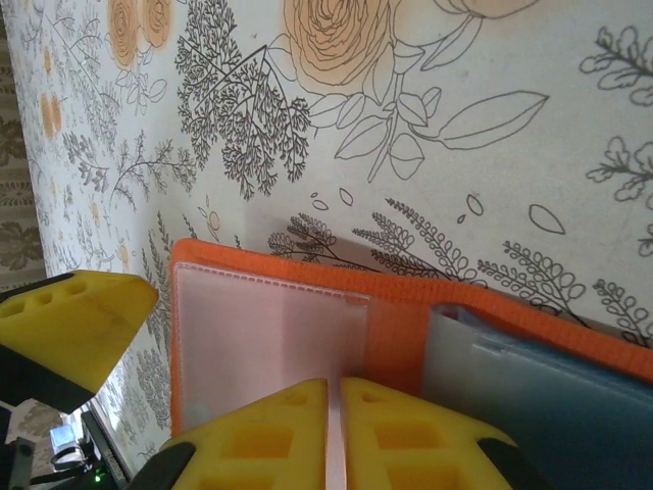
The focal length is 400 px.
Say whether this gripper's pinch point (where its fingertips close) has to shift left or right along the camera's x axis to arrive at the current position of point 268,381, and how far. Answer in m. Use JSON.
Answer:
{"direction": "left", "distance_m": 0.017}

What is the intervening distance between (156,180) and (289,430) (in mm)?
156

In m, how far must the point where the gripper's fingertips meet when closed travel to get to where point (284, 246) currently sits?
0.05

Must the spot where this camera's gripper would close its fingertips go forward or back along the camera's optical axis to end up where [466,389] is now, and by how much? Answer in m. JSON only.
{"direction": "back", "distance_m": 0.017}

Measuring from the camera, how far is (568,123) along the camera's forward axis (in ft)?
0.21

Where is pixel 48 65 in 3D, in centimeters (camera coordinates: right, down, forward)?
(-22.2, -14.1, 31.2)

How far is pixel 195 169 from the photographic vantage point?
159mm

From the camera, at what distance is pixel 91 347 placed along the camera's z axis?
0.575 feet

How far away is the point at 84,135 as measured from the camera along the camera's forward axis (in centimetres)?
27.0

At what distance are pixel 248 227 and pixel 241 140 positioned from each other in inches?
1.15

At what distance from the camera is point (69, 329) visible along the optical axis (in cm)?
16.7

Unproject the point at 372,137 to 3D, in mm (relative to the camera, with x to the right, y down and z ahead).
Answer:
(10, -25, 93)

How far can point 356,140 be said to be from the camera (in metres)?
0.10

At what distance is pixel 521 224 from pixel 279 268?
5.4 cm

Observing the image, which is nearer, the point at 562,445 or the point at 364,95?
the point at 562,445

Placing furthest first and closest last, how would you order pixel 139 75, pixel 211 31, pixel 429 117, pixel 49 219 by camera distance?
pixel 49 219
pixel 139 75
pixel 211 31
pixel 429 117

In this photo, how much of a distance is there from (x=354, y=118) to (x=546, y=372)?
6.7 centimetres

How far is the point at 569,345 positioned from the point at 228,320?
79 mm

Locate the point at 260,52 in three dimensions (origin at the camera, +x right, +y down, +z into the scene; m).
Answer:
(-0.020, -0.057, 0.117)

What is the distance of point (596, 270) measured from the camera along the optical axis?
64 mm

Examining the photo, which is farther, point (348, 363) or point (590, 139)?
point (348, 363)

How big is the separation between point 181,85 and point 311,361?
0.12 m

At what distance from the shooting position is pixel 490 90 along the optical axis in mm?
72

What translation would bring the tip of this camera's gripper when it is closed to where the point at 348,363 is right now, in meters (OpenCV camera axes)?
(0.003, -0.008, 0.001)

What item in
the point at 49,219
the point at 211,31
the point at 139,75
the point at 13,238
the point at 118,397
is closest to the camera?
the point at 211,31

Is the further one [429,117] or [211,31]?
[211,31]

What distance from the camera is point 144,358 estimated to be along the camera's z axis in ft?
0.84
